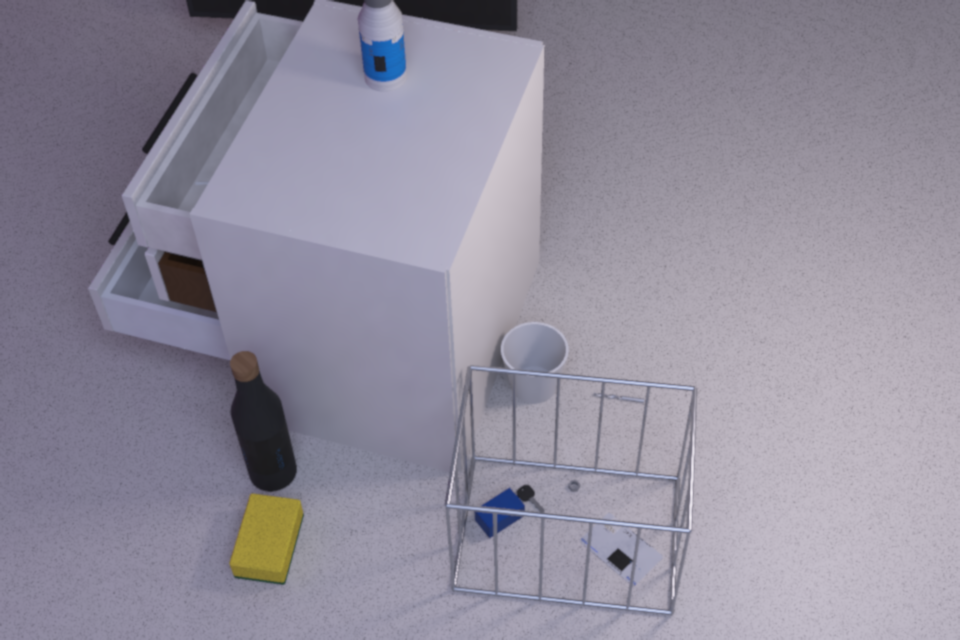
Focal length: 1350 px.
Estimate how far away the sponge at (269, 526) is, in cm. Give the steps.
Actual size ≈ 10.1 cm
Opposite edges: (255, 580), (278, 497)
Size in pixels = √((278 - 255)² + (580 - 497)²) = 86 px
Distance = focal length · actual size / size in pixels = 1350 · 10.1 / 86 = 158.5 cm
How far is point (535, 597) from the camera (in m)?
1.556
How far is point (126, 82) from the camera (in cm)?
210.9
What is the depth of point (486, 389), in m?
1.704
